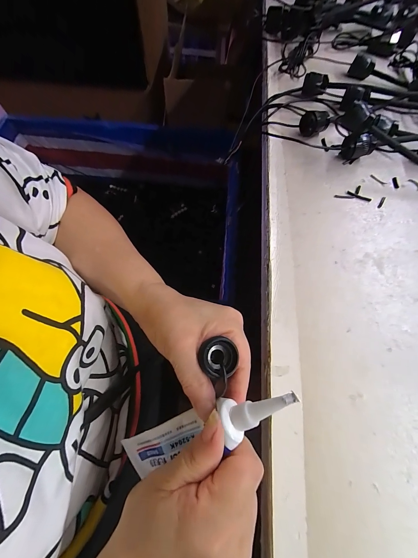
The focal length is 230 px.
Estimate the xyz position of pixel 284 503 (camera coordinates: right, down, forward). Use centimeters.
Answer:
(5.5, 16.1, 16.8)

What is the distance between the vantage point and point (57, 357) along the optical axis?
16.8cm

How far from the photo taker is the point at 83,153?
36.20 inches

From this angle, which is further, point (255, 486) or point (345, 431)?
point (345, 431)

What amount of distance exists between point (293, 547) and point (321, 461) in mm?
56

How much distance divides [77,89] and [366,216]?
1081 millimetres

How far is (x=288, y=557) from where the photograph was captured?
15.8 centimetres

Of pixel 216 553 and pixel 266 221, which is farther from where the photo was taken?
pixel 266 221

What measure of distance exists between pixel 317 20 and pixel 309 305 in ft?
1.637

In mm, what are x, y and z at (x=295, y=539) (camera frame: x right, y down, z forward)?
(60, 180, 161)

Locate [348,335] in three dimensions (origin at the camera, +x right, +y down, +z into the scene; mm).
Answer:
(130, 53, 218)

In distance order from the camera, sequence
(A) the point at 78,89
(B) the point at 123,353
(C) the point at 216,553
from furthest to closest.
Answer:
(A) the point at 78,89
(B) the point at 123,353
(C) the point at 216,553

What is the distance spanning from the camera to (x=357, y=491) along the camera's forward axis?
0.563 feet

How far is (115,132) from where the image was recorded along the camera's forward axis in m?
0.829

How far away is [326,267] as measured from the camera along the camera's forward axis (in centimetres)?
24.5

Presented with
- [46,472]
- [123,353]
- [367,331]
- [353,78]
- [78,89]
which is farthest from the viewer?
[78,89]

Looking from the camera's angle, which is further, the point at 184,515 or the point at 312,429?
the point at 312,429

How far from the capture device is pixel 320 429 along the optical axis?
0.187 m

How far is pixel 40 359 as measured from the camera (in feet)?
0.525

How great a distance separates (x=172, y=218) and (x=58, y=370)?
32.65 inches

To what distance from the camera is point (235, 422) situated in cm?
14.6

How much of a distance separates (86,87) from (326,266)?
1.057 m

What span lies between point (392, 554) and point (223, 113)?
2.954 ft
